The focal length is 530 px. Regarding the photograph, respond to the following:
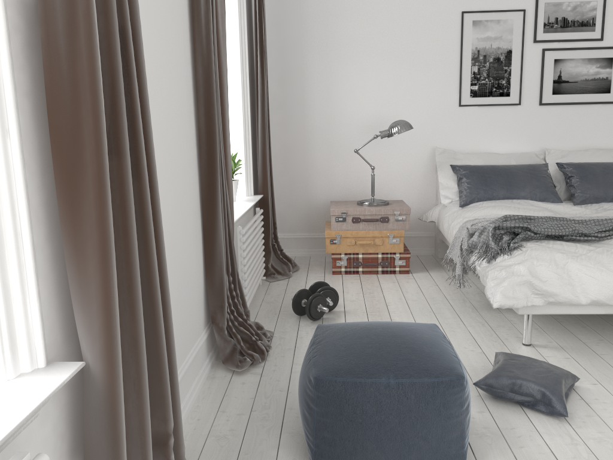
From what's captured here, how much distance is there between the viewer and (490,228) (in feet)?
10.2

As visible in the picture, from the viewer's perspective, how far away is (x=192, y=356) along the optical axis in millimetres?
2384

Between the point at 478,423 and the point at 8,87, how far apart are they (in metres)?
1.99

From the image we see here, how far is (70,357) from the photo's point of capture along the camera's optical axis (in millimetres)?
1302

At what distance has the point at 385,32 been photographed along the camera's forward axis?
4.71 m

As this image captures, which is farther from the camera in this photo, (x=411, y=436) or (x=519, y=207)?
(x=519, y=207)

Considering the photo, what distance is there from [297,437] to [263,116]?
2.77 metres

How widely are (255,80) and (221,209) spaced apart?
1.88 metres

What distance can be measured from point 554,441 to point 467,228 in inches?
64.3

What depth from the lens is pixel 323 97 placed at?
4834 mm

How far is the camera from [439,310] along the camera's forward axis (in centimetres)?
348

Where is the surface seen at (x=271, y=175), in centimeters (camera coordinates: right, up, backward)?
(-30, 46, -448)

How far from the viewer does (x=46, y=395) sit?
1.03m

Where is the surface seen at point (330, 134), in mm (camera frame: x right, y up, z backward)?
(218, 880, -4894)

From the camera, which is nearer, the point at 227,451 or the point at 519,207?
the point at 227,451

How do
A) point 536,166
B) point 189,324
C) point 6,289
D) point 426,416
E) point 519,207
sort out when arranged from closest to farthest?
point 6,289, point 426,416, point 189,324, point 519,207, point 536,166

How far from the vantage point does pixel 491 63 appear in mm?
4707

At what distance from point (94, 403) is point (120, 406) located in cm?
6

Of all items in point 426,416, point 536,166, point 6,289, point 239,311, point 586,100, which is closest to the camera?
point 6,289

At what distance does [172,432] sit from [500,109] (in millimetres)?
4242

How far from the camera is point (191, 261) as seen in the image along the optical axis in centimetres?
242

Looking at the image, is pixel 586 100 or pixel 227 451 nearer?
pixel 227 451

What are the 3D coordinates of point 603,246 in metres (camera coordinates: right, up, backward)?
(1.66, -0.09, -2.97)
